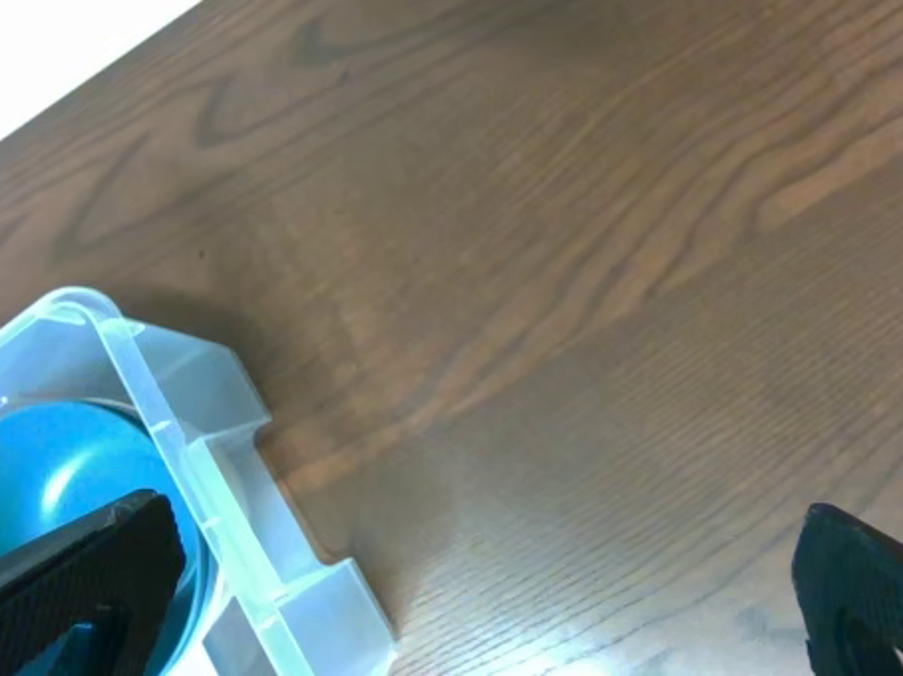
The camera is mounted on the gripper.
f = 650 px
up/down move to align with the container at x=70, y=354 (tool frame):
Down 95 millimeters.
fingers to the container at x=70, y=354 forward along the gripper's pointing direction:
238 millimeters.
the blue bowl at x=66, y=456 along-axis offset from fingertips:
247 millimeters.
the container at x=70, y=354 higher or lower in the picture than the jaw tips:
Higher.
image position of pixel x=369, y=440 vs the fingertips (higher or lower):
Higher.
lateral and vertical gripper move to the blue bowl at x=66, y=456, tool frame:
Left 253 millimeters, down 170 millimeters.
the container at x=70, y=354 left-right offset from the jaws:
Left 225 millimeters.
